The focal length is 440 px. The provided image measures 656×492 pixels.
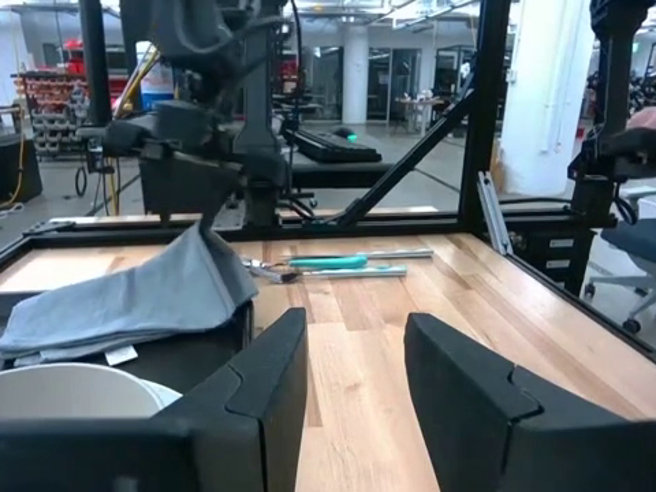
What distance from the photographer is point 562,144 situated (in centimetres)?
345.9

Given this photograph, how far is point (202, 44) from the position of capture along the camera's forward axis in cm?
40.2

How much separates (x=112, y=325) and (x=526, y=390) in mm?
444

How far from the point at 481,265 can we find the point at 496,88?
27.2 centimetres

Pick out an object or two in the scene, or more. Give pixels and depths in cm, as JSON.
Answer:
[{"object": "napkin", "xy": [135, 308], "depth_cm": 45.2}, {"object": "peak", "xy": [204, 245], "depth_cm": 47.4}]

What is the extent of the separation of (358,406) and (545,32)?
3673 millimetres

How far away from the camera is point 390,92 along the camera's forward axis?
440.3 centimetres

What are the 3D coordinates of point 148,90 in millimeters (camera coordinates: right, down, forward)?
(-486, -419, 1181)

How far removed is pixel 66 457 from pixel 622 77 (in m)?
0.826

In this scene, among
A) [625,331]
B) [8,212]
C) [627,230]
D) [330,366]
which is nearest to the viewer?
[330,366]

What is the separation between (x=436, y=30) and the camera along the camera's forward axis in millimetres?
4291

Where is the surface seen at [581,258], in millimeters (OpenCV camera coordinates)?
(446, 23, 785)

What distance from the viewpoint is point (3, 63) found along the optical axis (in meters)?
4.296

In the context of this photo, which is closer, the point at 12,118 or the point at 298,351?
the point at 298,351

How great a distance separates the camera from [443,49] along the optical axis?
434.5 cm

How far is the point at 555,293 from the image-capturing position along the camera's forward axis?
0.549m

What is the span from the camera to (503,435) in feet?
0.200

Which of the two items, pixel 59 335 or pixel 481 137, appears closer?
pixel 59 335
